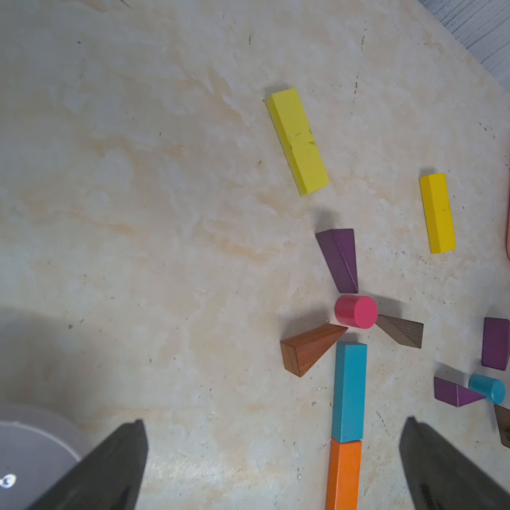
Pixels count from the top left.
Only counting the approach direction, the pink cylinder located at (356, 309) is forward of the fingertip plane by 6.4 in.
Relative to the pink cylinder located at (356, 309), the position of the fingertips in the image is lower.
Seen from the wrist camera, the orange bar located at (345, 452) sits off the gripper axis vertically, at 7.4 in down.
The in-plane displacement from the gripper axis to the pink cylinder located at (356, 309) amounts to 3.4 in right and 2.6 in down.
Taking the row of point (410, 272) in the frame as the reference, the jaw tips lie below it.
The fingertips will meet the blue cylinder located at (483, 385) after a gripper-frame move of 11.0 in right, 7.8 in down and 7.9 in forward.
